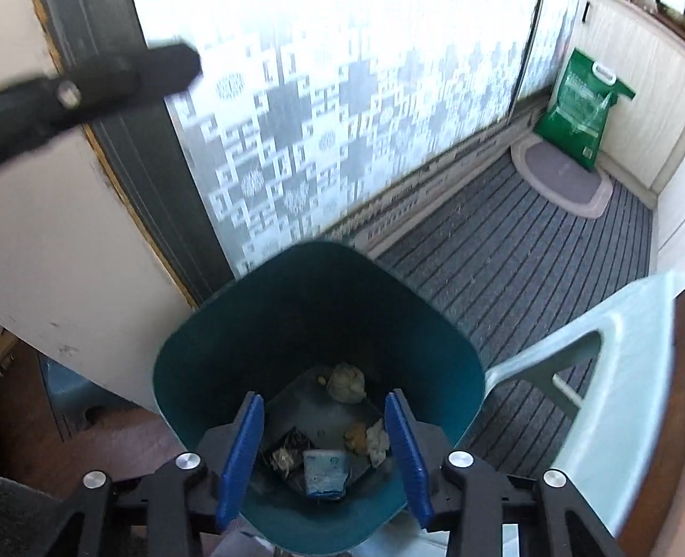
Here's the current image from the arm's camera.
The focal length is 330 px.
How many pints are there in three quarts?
Six pints

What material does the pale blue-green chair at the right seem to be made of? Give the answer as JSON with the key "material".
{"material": "plastic"}

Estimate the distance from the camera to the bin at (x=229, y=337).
30.7 cm.

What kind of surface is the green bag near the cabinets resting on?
A small mat on the floor

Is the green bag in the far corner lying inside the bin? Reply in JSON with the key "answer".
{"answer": "no"}

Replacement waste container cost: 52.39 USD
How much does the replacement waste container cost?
The replacement waste container costs 52.39 USD.

